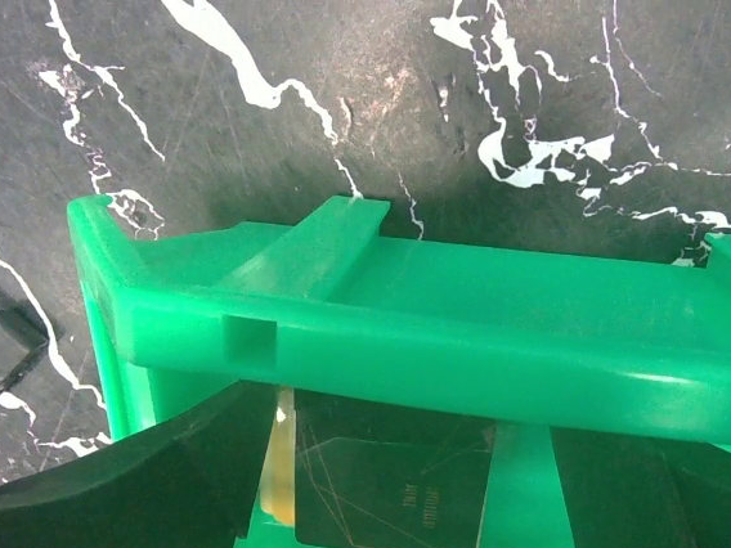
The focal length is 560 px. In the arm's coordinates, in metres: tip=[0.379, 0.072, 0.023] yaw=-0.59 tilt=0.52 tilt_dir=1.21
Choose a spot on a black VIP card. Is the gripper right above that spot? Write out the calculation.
Black VIP card: pixel (390, 459)
Going straight down, the gripper lands at: (413, 370)
Error right in the image ≈ -0.004 m
Error up in the image ≈ -0.019 m
Image right, in the arm's axes = (cos(yaw), sin(yaw)) = (cos(-0.59), sin(-0.59)) = (0.831, -0.556)
Image up, in the arm's axes = (-sin(yaw), cos(yaw)) = (0.556, 0.831)
Move = error right × image right + error up × image up = -0.004 × (0.831, -0.556) + (-0.019) × (0.556, 0.831) = (-0.014, -0.014) m
Target = tip + move = (0.379, 0.072) + (-0.014, -0.014) = (0.365, 0.058) m
Distance to move = √((-0.014)² + (-0.014)²) = 0.01980 m
Lined up (within 0.02 m)? 0.01980 < 0.02, so yes
